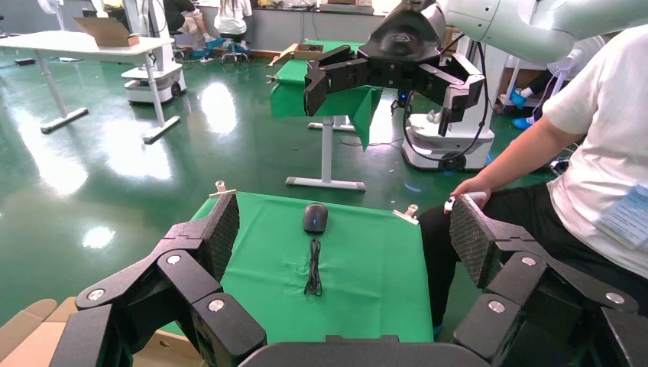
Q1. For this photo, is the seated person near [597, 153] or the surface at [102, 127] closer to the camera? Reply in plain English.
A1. Of the seated person near [597, 153] and the surface at [102, 127], the camera is closer to the seated person near [597, 153].

